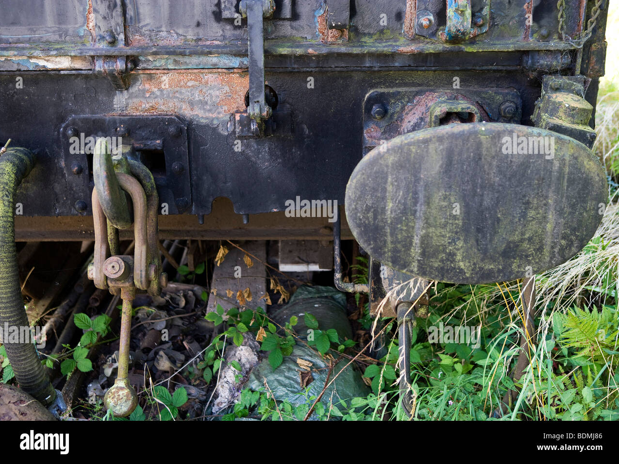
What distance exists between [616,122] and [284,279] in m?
2.43

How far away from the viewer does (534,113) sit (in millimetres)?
1865

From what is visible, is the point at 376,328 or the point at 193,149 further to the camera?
the point at 376,328

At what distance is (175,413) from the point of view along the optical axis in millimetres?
2146

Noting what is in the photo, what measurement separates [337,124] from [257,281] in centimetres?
118

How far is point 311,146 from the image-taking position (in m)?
1.97

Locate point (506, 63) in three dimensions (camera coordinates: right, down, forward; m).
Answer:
(0.65, -0.56, 1.84)

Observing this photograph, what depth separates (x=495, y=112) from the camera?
1872 mm

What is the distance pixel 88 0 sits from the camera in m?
1.81

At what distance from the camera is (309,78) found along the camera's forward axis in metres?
1.90

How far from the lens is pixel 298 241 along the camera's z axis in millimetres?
3059

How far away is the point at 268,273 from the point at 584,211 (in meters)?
1.83

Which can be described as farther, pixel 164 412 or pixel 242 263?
pixel 242 263

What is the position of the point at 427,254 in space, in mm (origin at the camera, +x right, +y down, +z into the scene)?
(316, 59, 1499)

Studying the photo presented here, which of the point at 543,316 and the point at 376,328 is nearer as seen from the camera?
the point at 543,316

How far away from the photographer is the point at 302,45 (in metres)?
1.80

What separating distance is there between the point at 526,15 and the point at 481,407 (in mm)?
1374

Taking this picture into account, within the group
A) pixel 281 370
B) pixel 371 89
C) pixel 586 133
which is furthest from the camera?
pixel 281 370

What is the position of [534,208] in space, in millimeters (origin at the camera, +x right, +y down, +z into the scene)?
(582, -60, 1447)

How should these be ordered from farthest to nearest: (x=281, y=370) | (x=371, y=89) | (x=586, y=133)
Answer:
(x=281, y=370) > (x=371, y=89) > (x=586, y=133)

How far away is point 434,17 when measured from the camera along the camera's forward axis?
69.2 inches

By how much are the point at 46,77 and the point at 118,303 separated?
1317 mm

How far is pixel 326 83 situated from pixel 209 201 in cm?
58
